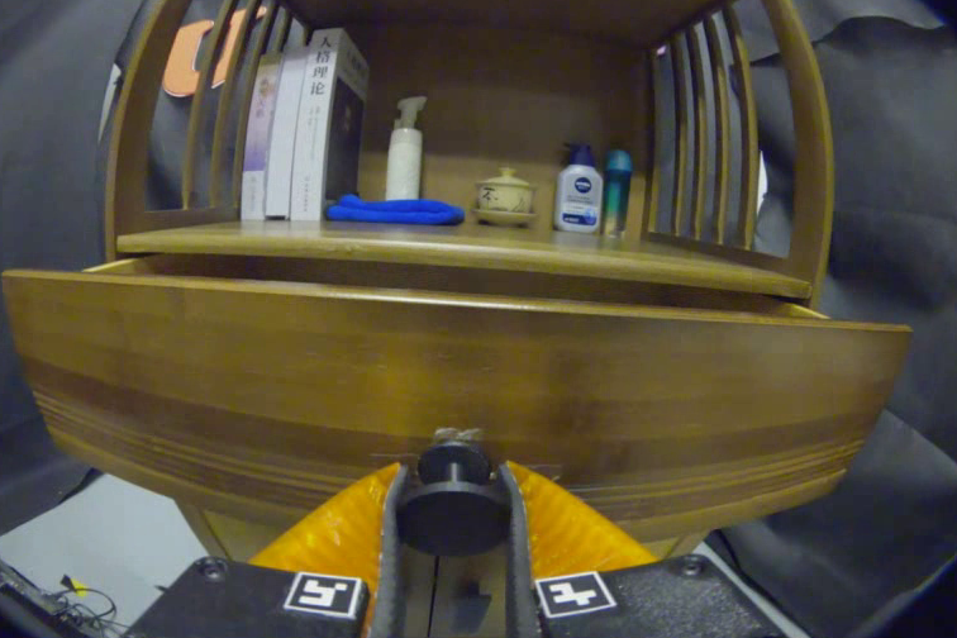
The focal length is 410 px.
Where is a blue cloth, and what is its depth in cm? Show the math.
Position in the image: (412, 209)
Opposite edges: (332, 206), (464, 214)
Span in pixels = sqrt((464 - 332)**2 + (214 - 206)**2) = 132 px
Actual span ~ 14.0 cm
Distance from the camera = focal length * actual span / span in pixels = 410 * 14.0 / 132 = 43.5 cm
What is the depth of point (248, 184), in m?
0.389
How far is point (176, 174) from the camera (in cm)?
73.6
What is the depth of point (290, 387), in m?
0.133
